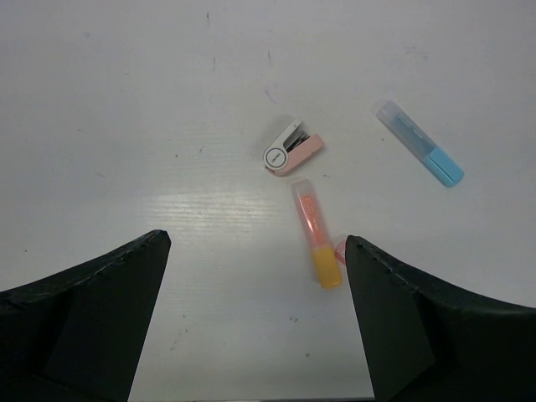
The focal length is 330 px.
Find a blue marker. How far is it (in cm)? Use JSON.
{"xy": [434, 158], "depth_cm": 35.6}
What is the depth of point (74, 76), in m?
0.38
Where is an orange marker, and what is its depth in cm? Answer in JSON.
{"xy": [315, 230], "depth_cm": 34.8}
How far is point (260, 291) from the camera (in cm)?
35.6
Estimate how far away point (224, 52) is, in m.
0.38
